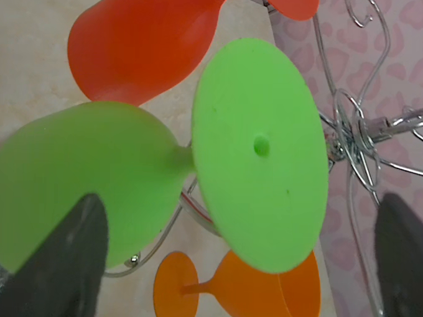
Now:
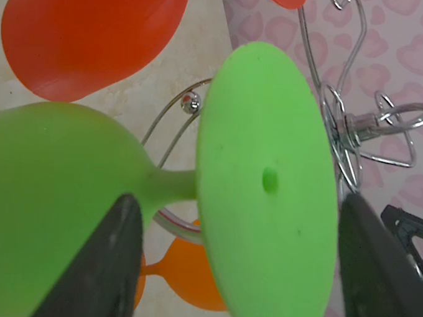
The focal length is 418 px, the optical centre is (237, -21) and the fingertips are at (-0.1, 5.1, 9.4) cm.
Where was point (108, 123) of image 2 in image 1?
[139, 113]
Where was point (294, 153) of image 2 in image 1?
[285, 127]
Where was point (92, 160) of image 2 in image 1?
[126, 143]
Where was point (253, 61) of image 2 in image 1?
[246, 52]
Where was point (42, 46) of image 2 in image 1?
[97, 62]
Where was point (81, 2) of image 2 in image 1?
[128, 23]
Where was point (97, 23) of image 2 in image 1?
[141, 40]
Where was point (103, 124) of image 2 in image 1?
[135, 113]
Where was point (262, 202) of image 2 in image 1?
[253, 162]
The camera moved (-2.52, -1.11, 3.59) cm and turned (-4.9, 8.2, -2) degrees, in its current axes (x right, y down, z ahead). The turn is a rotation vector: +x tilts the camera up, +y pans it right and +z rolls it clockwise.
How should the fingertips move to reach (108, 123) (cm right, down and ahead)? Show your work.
In image 1: (139, 113)
Lens distortion: small
Without the rotation = (139, 113) rotated by (4.9, -8.2, 2) degrees = (72, 75)
Disparity in y = 75 − 123 = -48 px
Pixels from centre = 75 − (-21) = 96 px
Depth = (focal length × move down − pixels from centre × move ahead) ÷ disparity = (418 × (-1.11) − 96 × 3.59) ÷ (-48) = (-463.98 − 344.64) ÷ (-48) = -808.62 ÷ (-48) = 16.8 cm
Right of the camera ≈ -5.2 cm
Down from the camera ≈ 5.4 cm
From the fingertips = (right, down, depth) − fingertips = (-5.2, 5.4, 16.8) − (-0.1, 5.1, 9.4) = (-5.1, 0.3, 7.4) cm
If I closed now, would that point be between the fingertips? no
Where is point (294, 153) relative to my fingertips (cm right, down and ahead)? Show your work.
In image 1: (285, 127)
Lens distortion: small
Without the rotation = (285, 127) rotated by (4.9, -8.2, 2) degrees = (220, 88)
Disparity in x = 220 − 294 = -74 px
Pixels from centre = 220 − 237 = -17 px
Depth = (focal length × move right − pixels from centre × move ahead) ÷ disparity = (418 × (-2.52) − (-17) × 3.59) ÷ (-74) = (-1053.36 − (-61.03)) ÷ (-74) = -992.33 ÷ (-74) = 13.4 cm
Right of the camera ≈ 1.8 cm
Down from the camera ≈ 5.2 cm
From the fingertips = (right, down, depth) − fingertips = (1.8, 5.2, 13.4) − (-0.1, 5.1, 9.4) = (1.9, 0.1, 4.0) cm
If I closed now, would that point be between the fingertips? no
